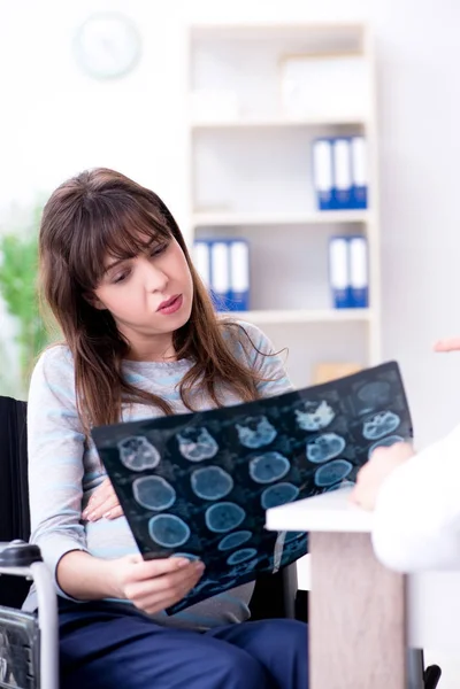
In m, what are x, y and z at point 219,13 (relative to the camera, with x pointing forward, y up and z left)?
(4.46, 1.34, 0.04)

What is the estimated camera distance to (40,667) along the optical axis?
1.25 metres

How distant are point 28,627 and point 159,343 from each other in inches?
22.4

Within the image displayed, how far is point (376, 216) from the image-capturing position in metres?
4.19

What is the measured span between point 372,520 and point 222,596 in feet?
1.94

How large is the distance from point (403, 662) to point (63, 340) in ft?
2.85

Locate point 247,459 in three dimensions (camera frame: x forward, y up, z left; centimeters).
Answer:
(110, -12, -2)

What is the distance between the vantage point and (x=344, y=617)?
102 centimetres

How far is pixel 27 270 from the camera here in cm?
443

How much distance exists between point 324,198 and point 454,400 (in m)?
0.97

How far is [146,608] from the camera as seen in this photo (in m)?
1.25

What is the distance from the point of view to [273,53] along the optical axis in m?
4.45

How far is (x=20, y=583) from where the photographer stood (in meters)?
1.62

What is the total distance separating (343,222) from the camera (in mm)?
4395

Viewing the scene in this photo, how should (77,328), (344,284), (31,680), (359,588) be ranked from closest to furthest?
(359,588)
(31,680)
(77,328)
(344,284)

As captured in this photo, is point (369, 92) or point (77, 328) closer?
point (77, 328)

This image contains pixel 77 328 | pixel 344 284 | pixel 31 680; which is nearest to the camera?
pixel 31 680

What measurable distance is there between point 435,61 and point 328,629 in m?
3.76

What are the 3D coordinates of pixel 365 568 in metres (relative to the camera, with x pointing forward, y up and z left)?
(1.02, -0.21, -0.12)

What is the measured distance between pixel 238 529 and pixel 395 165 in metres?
3.47

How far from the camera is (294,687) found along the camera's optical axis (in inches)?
53.7

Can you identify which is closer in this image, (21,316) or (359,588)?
(359,588)

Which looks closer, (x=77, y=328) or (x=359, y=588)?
(x=359, y=588)
